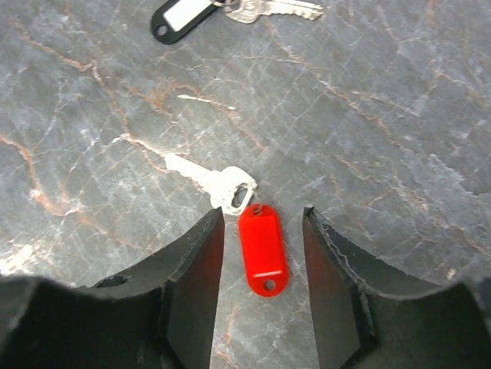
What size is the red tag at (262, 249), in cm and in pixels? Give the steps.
Real size ≈ 4.7 cm
Endpoints: (255, 204), (271, 296)
Size in pixels = sqrt((271 - 255)^2 + (296 - 204)^2) = 93 px
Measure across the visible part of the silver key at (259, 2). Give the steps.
Real size ≈ 4.5 cm
Endpoints: (226, 2), (308, 2)
Size in pixels = 308 - 226 = 82 px
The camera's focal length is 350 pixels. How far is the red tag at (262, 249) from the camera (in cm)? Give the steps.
Distance = focal length * real size / size in pixels = 350 * 4.7 / 93 = 17.7 cm
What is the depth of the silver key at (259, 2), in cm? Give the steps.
Distance = focal length * real size / size in pixels = 350 * 4.5 / 82 = 19.2 cm
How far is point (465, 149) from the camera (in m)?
0.174
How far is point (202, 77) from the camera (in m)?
0.193
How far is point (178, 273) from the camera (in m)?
0.080
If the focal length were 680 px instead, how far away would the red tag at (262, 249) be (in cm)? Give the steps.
Distance = focal length * real size / size in pixels = 680 * 4.7 / 93 = 34.4 cm
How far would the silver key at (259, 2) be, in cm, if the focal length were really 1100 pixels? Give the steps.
Distance = focal length * real size / size in pixels = 1100 * 4.5 / 82 = 60.4 cm
